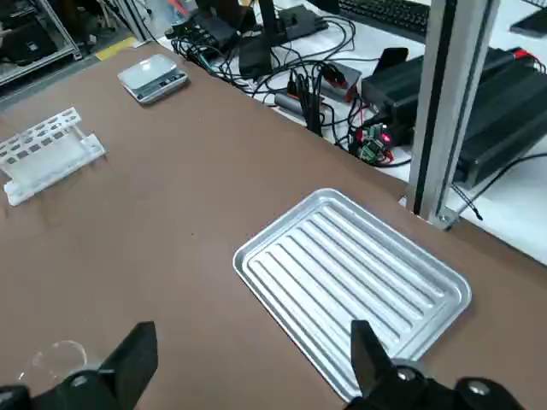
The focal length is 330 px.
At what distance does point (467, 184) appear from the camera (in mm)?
487

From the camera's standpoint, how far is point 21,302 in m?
0.517

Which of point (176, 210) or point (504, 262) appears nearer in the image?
point (504, 262)

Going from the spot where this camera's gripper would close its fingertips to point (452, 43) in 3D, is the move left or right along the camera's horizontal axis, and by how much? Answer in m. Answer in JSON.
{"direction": "right", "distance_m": 0.163}

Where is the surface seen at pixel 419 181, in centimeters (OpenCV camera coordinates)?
(18.5, -3.2, 42.2)

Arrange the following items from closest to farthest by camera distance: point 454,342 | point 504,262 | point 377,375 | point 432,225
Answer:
point 377,375, point 454,342, point 504,262, point 432,225

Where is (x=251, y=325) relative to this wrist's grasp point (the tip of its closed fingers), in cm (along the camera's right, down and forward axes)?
(-2.0, 9.5, 26.0)

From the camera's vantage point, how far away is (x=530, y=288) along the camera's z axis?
0.376 metres

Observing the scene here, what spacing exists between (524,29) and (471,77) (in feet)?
2.071

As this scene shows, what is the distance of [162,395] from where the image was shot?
0.383 m

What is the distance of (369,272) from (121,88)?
0.885m

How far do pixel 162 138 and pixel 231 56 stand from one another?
0.340m

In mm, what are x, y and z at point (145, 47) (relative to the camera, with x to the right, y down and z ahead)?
(-445, -550, 1135)

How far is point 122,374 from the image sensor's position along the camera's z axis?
0.108 m

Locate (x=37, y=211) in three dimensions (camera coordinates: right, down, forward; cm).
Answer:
(-47.8, 1.0, 66.1)

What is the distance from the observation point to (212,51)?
3.035ft

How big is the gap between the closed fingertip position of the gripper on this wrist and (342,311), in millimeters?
274

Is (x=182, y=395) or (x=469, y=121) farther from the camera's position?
(x=469, y=121)

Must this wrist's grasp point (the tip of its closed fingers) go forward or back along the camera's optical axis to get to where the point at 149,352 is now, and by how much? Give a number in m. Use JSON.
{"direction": "back", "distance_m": 0.024}

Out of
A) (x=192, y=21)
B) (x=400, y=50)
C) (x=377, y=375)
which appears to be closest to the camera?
(x=377, y=375)

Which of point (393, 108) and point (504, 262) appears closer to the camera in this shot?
point (504, 262)

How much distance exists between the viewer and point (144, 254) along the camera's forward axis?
0.530 meters

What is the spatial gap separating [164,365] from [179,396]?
0.145ft

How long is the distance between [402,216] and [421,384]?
40.9cm

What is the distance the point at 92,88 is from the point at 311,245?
0.902 meters

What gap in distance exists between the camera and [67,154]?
720mm

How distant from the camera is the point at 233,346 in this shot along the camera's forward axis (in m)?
0.403
